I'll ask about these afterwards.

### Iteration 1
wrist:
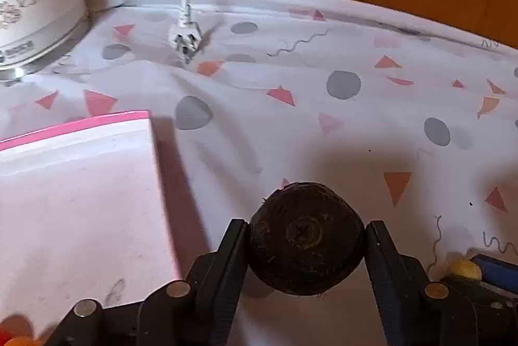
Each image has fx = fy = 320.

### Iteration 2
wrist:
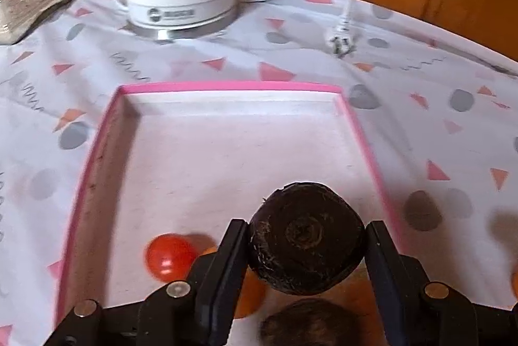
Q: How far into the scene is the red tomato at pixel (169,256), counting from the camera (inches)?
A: ~5.9 in
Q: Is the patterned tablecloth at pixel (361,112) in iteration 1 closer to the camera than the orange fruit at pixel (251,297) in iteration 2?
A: no
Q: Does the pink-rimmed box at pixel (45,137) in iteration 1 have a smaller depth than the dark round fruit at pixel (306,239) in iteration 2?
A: no
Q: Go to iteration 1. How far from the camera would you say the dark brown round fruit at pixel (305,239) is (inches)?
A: ~4.1 in
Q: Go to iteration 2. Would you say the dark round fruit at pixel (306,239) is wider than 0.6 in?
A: yes
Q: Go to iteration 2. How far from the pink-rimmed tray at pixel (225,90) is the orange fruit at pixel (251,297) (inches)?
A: ~6.4 in
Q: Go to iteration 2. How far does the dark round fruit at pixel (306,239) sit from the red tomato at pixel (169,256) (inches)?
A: ~3.5 in
